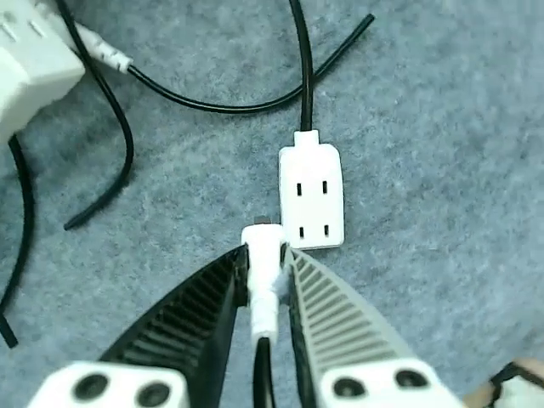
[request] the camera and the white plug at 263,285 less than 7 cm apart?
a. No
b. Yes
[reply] a
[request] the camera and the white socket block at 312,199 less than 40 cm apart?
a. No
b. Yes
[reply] b
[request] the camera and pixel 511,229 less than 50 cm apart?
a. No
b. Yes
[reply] b
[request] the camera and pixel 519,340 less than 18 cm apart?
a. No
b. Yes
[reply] a
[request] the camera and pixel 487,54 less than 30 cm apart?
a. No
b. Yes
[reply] b
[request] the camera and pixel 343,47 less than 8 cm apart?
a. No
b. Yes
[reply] a
